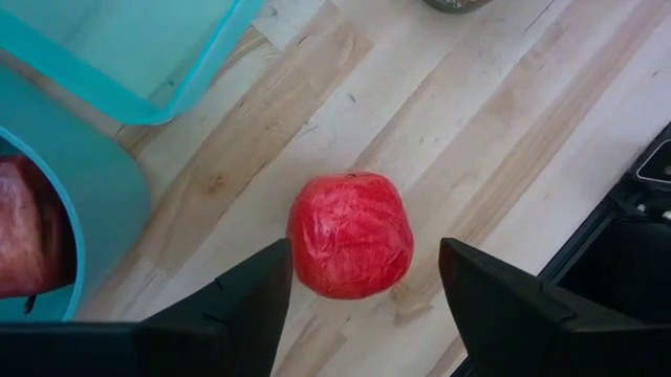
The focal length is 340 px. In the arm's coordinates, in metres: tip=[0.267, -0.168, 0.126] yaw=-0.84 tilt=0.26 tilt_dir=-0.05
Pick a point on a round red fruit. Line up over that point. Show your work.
Round red fruit: pixel (351, 236)
Going straight down, the gripper lands at: (332, 205)
Gap right in the image ≈ 0.009 m
Gap up in the image ≈ -0.015 m
Image right, in the arm's axes = (cos(yaw), sin(yaw)) = (cos(-0.84), sin(-0.84)) = (0.667, -0.745)
Image up, in the arm's axes = (-sin(yaw), cos(yaw)) = (0.745, 0.667)
Move = gap right * image right + gap up * image up = 0.009 * (0.667, -0.745) + (-0.015) * (0.745, 0.667) = (-0.005, -0.017) m
Goal = tip + move = (0.267, -0.168) + (-0.005, -0.017) = (0.262, -0.185) m
Length of the move = sqrt((-0.005)^2 + (-0.017)^2) = 0.018 m
Lined up to begin with (within 0.02 m)? 0.018 < 0.02, so yes
